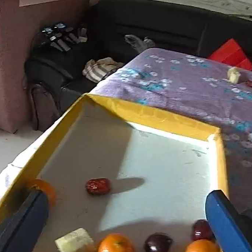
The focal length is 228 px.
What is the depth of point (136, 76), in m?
0.55
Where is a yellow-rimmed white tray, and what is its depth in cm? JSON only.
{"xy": [159, 118], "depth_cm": 36.1}
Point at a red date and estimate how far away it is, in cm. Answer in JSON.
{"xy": [98, 186], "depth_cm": 25.9}
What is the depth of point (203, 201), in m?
0.28
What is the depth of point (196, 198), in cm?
27.8
